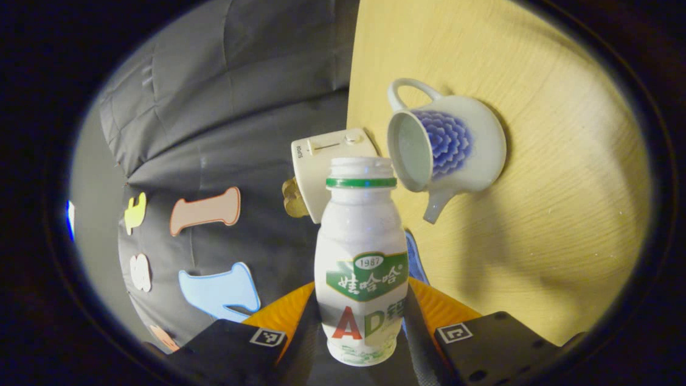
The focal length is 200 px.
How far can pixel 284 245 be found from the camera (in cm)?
50.5

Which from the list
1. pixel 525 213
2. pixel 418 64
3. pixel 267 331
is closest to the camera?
pixel 267 331

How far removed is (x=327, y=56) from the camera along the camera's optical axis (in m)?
0.490

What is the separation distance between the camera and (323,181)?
369 mm

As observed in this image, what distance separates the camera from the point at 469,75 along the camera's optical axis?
0.375 feet

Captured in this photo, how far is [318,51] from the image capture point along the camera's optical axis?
46.7 centimetres

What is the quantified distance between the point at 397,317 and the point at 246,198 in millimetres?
590

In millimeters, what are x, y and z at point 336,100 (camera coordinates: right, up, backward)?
(-30, 388, -652)

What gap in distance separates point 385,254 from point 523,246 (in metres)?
0.125

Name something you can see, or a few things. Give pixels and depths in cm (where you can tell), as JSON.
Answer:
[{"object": "blue cloth", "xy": [415, 260], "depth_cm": 31.7}, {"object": "white teapot", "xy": [452, 148], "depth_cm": 10.4}, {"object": "white water bottle", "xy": [361, 230]}]

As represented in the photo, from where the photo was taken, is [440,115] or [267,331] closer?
[267,331]

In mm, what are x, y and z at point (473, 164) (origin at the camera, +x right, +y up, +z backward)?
(85, 22, -107)

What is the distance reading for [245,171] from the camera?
63.2 cm

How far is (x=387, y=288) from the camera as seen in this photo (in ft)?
0.299

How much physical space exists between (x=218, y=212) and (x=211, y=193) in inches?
3.89

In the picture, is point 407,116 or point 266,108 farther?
point 266,108

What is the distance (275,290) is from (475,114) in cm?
55.3

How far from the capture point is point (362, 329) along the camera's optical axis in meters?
0.088
